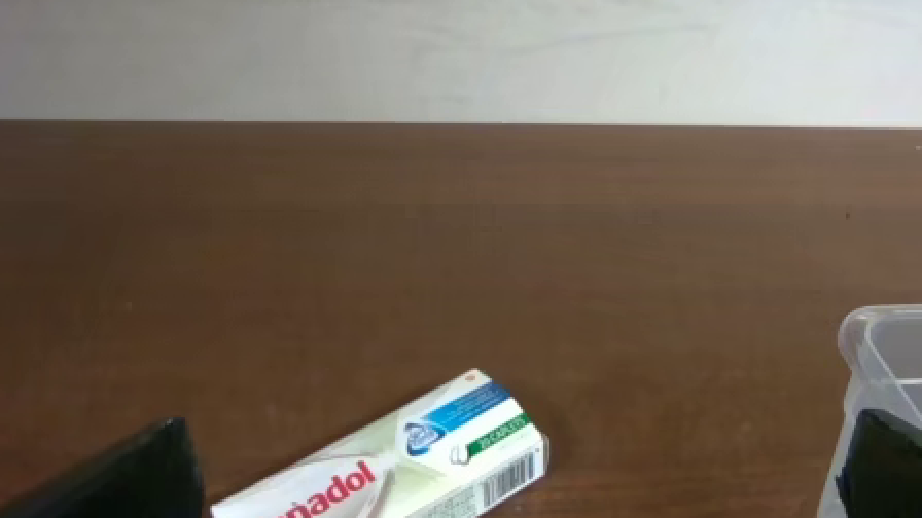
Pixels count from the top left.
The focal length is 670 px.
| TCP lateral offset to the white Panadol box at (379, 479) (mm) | 56 left |
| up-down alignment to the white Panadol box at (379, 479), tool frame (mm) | 129 down |
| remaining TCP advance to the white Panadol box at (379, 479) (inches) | 4 |
